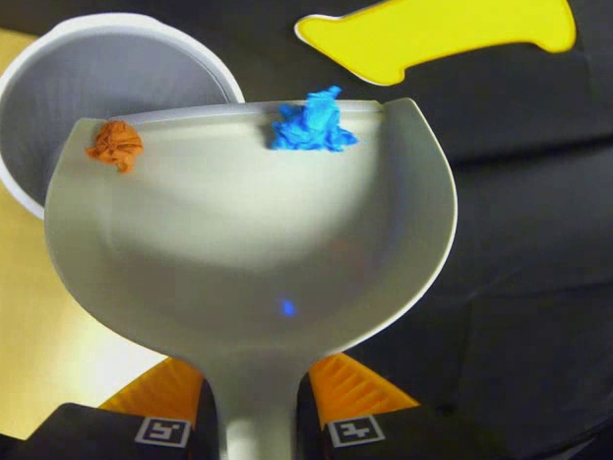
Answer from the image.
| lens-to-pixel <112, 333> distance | 37.0 centimeters |
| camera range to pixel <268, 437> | 8.2 centimeters |
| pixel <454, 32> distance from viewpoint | 23.1 centimeters |
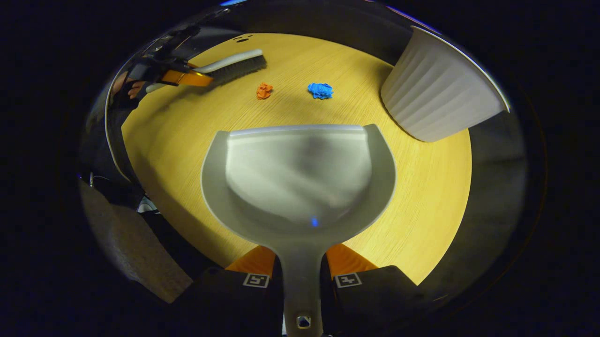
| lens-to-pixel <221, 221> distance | 11.6 centimeters |
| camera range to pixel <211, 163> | 15.4 centimeters |
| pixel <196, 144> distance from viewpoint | 24.3 centimeters |
